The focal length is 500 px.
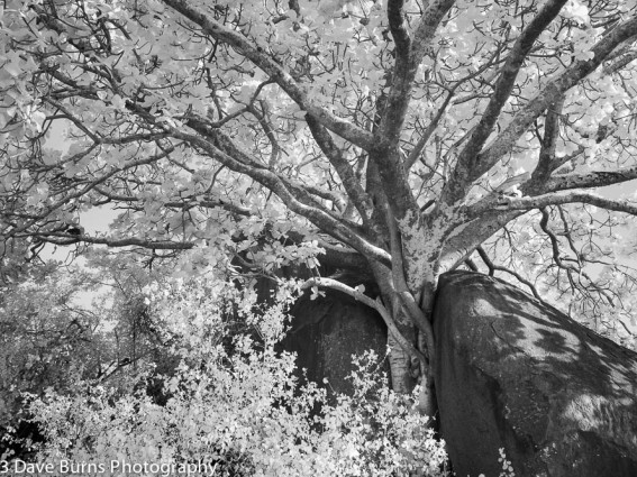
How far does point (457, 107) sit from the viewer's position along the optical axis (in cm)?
824

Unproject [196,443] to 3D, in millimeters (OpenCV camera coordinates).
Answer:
(-1113, 1868, 4500)

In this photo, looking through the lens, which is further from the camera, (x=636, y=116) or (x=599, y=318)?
(x=599, y=318)

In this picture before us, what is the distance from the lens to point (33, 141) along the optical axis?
5.55 meters

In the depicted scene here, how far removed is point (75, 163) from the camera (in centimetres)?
642

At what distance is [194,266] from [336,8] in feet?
11.4

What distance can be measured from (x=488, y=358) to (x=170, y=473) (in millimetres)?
3520

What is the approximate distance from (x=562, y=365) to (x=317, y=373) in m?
3.45

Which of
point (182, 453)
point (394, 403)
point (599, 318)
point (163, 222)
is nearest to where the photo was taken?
point (182, 453)

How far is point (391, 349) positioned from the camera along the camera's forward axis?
22.9ft

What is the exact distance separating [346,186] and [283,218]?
0.98 metres

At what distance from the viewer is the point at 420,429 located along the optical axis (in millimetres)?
5390

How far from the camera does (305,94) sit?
5.62 metres

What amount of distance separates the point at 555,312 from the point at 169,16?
5.82 metres

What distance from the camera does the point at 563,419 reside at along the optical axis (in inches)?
190

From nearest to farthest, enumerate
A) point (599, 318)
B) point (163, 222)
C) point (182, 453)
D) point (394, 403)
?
point (182, 453)
point (394, 403)
point (163, 222)
point (599, 318)

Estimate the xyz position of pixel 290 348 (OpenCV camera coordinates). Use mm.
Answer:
(-468, 1831, 8253)

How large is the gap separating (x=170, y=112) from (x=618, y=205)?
524cm

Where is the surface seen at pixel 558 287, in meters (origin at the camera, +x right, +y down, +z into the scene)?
(5.21, 1.07, 10.83)

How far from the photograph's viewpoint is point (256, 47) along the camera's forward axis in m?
5.33

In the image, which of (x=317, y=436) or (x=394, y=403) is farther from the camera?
(x=394, y=403)

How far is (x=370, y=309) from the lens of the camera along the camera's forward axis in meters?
7.89

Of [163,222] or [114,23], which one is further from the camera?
[163,222]
